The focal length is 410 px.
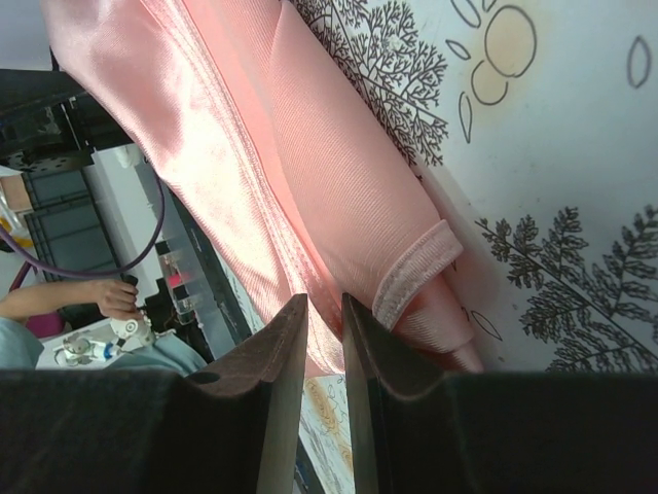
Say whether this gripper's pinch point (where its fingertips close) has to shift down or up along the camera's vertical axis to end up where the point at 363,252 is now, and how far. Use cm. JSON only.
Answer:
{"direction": "up", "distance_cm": 1.9}

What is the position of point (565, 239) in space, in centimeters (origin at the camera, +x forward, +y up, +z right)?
(7.1, 0.2, 4.2)

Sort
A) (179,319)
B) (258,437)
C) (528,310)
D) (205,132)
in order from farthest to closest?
(179,319), (205,132), (528,310), (258,437)

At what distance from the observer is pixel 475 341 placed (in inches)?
4.00

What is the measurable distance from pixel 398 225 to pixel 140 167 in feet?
2.778

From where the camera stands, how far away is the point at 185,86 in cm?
19.2

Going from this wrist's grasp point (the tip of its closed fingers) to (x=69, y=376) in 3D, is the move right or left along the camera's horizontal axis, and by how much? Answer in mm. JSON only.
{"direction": "left", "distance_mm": 21}

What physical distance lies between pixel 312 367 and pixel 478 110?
14.0 cm

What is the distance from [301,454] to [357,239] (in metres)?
0.312

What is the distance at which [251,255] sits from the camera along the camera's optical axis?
19.5 cm

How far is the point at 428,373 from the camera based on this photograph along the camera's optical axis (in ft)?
0.252

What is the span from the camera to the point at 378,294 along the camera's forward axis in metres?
0.110

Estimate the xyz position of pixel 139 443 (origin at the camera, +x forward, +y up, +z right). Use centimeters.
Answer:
(3.0, -1.5, -1.4)

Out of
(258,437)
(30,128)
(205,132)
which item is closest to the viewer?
(258,437)

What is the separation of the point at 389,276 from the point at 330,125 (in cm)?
4.3

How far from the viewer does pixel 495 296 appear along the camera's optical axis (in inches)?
3.56

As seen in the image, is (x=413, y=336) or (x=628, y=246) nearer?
(x=628, y=246)

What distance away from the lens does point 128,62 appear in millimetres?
199

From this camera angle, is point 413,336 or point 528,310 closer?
point 528,310

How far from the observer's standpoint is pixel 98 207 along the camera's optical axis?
7.396 ft

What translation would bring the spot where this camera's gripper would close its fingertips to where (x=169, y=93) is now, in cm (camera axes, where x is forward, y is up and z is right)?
(5.1, 9.8, -7.9)

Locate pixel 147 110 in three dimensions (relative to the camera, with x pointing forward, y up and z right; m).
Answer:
(0.208, 0.073, -0.094)

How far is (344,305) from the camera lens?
139mm

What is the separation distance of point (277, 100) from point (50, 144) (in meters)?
0.368

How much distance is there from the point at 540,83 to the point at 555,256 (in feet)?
0.100

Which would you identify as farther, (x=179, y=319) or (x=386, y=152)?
(x=179, y=319)

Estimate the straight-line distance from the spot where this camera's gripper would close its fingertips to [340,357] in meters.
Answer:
0.024
